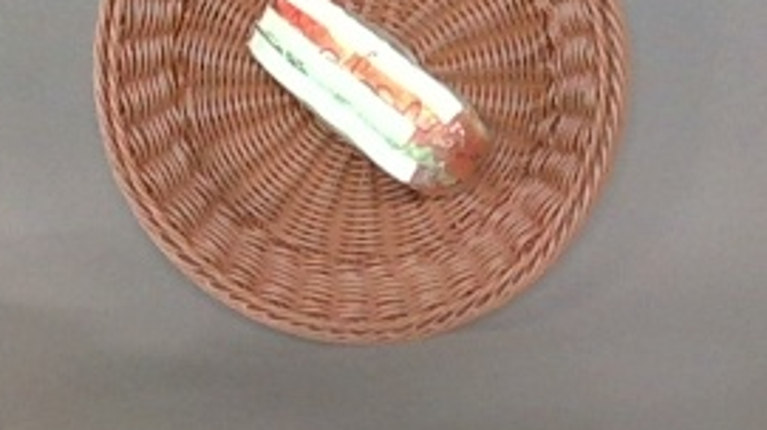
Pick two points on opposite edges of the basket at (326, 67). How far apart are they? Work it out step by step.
True size ≈ 28.7 cm
Edges: (97, 67), (624, 67)
Size in pixels = 624 - 97 = 527 px
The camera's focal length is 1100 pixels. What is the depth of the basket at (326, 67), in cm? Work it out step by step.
Depth = focal length * true size / size in pixels = 1100 * 28.7 / 527 = 59.9 cm
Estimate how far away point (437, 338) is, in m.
0.701
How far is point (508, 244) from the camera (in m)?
0.645
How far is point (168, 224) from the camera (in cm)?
62.7
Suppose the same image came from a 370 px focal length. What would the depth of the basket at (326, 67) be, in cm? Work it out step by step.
Depth = focal length * true size / size in pixels = 370 * 28.7 / 527 = 20.1 cm
